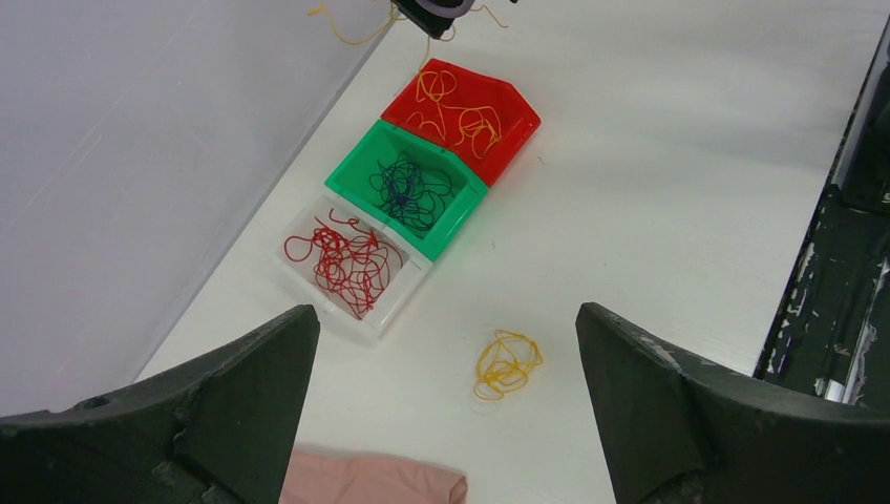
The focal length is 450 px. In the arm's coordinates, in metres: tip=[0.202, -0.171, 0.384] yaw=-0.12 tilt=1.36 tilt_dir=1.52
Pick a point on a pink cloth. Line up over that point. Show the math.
Pink cloth: pixel (365, 478)
Going straight down, the gripper lands at: (568, 425)
Offset right in the image ≈ -0.219 m
Offset up in the image ≈ -0.047 m
Image right, in the arm's axes = (cos(yaw), sin(yaw)) = (cos(-0.12), sin(-0.12)) = (0.993, -0.120)
Image up, in the arm's axes = (-sin(yaw), cos(yaw)) = (0.120, 0.993)
Move = offset right · image right + offset up · image up = -0.219 · (0.993, -0.120) + (-0.047) · (0.120, 0.993) = (-0.223, -0.020) m
New position = tip + move = (0.202, -0.171) + (-0.223, -0.020) = (-0.021, -0.191) m
Length of the move = √((-0.223)² + (-0.020)²) = 0.224 m
Already lined up (within 0.02 m)? 0.224 ≥ 0.02, so no
